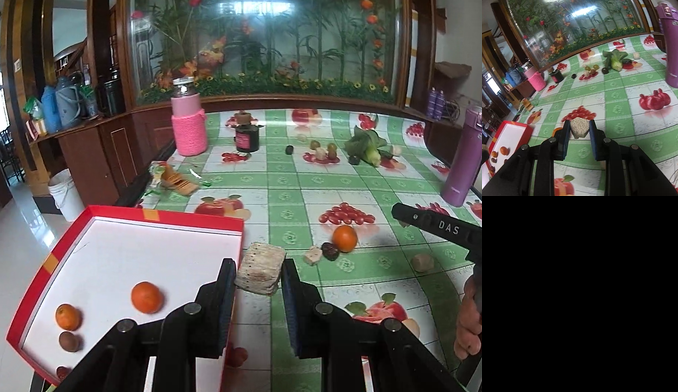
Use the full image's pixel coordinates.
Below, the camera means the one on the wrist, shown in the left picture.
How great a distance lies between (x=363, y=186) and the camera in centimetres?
38.8

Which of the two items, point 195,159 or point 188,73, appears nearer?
point 195,159

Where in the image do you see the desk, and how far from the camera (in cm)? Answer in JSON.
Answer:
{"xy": [372, 281], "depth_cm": 22.3}

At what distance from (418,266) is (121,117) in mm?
1542

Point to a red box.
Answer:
(53,262)

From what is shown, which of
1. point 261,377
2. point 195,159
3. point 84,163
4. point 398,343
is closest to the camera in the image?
point 398,343

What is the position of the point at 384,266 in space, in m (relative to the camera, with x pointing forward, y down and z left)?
(0.240, 0.089, -0.183)

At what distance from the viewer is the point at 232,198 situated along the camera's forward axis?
1.246ft

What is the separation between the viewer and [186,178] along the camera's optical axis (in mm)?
427

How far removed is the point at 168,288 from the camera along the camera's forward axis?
0.757 feet

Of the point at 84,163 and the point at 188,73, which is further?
the point at 84,163

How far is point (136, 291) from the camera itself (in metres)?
0.193

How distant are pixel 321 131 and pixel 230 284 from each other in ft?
1.977

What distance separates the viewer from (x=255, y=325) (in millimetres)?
198

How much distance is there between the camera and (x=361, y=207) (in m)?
0.339

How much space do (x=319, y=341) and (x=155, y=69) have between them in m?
1.531

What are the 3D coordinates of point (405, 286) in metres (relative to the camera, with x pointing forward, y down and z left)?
(0.207, 0.109, -0.196)

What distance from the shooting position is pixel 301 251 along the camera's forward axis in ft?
0.909

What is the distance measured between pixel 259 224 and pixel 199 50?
123.5 cm
